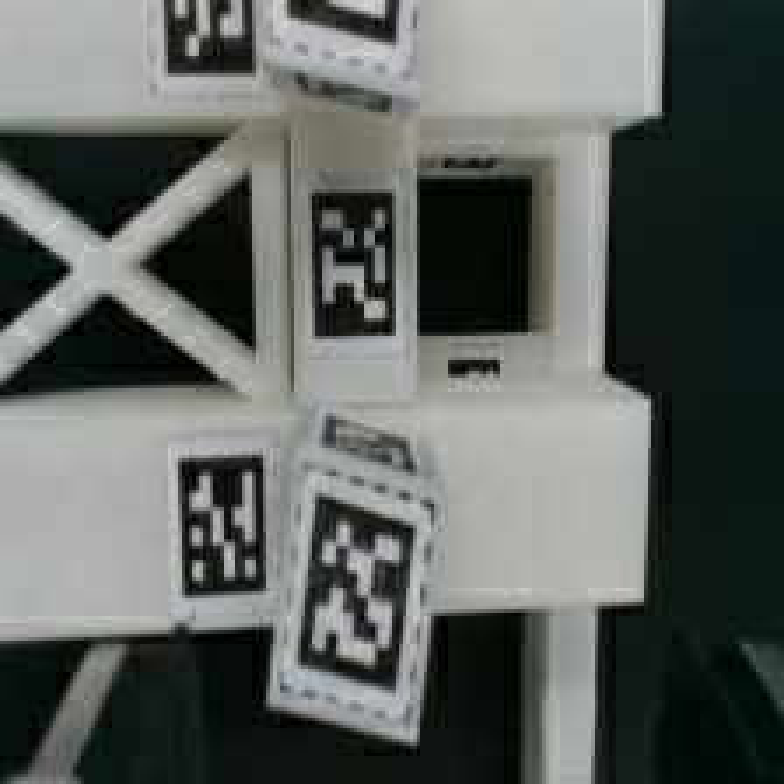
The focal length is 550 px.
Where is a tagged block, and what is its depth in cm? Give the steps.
Position in the image: (351, 631)
Edges: (286, 567), (428, 583)
Size in pixels = √((428 - 286)² + (583 - 567)²) = 143 px
Physical size ≈ 2.8 cm
Distance from the camera = focal length × physical size / size in pixels = 550 × 2.8 / 143 = 10.8 cm
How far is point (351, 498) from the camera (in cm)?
10.7
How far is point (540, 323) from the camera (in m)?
0.223
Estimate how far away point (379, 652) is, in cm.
10.9
